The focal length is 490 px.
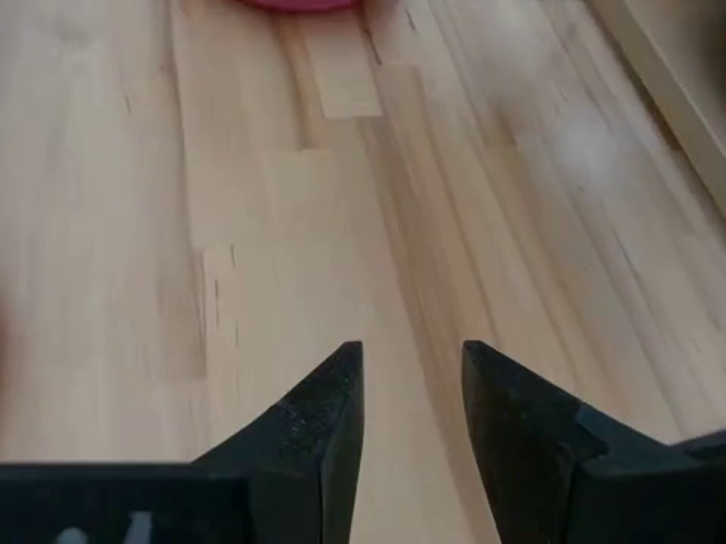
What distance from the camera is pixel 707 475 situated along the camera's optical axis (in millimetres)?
39

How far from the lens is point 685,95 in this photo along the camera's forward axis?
395mm

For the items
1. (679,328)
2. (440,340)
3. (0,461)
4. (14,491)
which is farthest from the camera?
(679,328)

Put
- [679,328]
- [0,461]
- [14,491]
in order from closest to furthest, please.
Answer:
[14,491] < [0,461] < [679,328]

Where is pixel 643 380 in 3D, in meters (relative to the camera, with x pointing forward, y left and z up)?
(0.294, -0.173, -0.067)

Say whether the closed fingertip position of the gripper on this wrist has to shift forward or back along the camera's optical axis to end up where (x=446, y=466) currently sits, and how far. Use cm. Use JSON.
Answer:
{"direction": "forward", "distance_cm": 14.2}

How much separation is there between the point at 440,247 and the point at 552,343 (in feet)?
0.297

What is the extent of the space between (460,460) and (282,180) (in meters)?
0.196

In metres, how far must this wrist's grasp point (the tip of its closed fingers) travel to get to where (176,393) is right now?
0.176

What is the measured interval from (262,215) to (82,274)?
10.2cm

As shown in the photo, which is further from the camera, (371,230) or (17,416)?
(371,230)

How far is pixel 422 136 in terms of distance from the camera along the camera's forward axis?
34.9 cm

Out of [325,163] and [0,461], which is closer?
[0,461]

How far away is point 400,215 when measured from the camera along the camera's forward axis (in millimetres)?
315

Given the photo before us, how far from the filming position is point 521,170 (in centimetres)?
35.2

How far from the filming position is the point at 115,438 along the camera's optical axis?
229 millimetres

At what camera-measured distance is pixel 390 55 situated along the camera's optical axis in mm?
381

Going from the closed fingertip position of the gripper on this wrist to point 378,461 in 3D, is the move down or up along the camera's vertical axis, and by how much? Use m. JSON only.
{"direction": "down", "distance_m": 0.077}

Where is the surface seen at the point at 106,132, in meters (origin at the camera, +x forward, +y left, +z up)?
(0.303, 0.158, 0.086)

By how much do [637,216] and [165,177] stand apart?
0.326 metres

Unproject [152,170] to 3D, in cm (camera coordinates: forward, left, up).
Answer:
(29.7, 12.7, 6.2)

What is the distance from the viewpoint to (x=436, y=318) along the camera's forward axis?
0.288 m

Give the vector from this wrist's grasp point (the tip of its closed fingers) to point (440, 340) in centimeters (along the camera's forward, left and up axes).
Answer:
(17.3, -3.2, -2.1)

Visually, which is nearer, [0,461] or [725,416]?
[0,461]

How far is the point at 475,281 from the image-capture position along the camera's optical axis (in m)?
0.303

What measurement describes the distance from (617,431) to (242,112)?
1.035 ft

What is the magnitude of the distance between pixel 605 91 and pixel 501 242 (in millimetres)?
200
